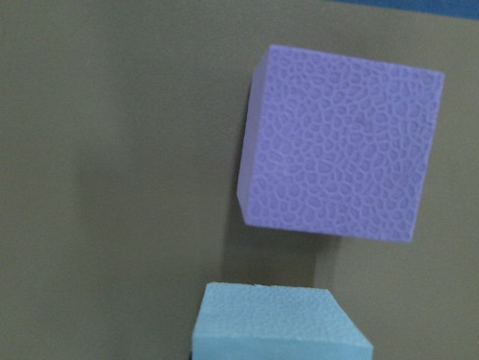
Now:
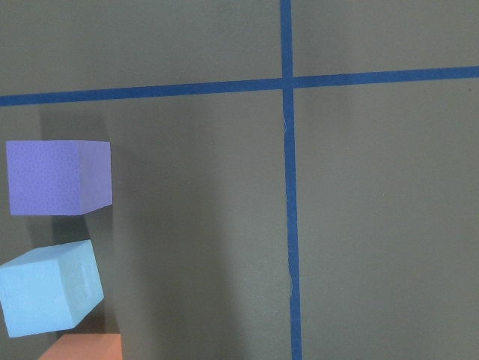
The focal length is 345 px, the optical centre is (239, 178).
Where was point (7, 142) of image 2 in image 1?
[273, 48]
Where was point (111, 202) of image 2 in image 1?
hidden
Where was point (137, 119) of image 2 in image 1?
[430, 56]
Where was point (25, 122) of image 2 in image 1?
[211, 23]
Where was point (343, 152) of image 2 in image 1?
out of view
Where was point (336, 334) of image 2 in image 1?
out of view
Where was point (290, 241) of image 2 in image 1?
out of view
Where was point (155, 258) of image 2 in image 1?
[399, 306]
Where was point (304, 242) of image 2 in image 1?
out of view
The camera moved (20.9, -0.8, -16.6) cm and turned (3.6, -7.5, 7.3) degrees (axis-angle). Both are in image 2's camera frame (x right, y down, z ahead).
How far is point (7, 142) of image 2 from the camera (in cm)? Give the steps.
Match in image 1: (273, 48)
Lens distortion: small
Corrected for the turn = (273, 48) rotated by (-3.6, 7.5, -7.3) degrees = (303, 64)
Parallax in x = 303 − 7 = 296 px
Pixels from centre = 303 − 239 = 64 px
Depth = (focal length × move right − pixels from centre × move ahead) ÷ parallax = (345 × 20.9 − 64 × (-16.6)) ÷ 296 = (7210.5 − (-1062.4)) ÷ 296 = 8272.9 ÷ 296 = 27.9 cm
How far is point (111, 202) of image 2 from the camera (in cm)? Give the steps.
Match in image 1: hidden, so can't triangulate
Depth ≈ 33.5 cm
